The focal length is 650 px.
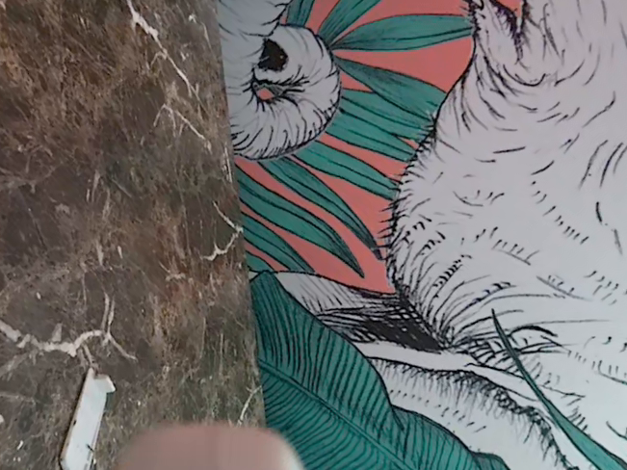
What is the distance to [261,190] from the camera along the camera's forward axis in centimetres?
85.3

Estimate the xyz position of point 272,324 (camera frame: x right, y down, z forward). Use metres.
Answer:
(-0.060, 0.108, 0.842)

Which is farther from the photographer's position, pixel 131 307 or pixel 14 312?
pixel 131 307

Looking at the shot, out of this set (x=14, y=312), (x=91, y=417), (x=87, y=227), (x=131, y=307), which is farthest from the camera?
(x=131, y=307)

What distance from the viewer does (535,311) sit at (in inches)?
31.85

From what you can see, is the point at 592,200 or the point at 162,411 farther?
the point at 592,200

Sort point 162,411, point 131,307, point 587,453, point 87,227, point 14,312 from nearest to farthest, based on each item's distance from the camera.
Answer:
point 14,312
point 87,227
point 131,307
point 162,411
point 587,453

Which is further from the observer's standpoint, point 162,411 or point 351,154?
point 351,154

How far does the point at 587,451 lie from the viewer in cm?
79.6

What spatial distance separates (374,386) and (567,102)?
371 millimetres

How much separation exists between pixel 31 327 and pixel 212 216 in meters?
0.359

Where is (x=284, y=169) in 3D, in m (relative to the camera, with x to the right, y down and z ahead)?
(-0.046, -0.078, 0.852)

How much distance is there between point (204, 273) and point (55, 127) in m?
0.267

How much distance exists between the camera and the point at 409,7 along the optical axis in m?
0.843

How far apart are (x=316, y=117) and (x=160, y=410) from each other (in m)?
0.487

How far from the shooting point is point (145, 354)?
438 millimetres

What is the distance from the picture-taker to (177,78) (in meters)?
0.603

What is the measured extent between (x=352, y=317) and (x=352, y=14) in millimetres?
349

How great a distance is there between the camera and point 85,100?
39.7 centimetres

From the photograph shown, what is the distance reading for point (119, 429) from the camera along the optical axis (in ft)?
1.258

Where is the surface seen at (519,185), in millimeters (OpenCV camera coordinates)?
(222, -50, 818)

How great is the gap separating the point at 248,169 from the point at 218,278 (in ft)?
0.805

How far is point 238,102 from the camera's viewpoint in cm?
86.1
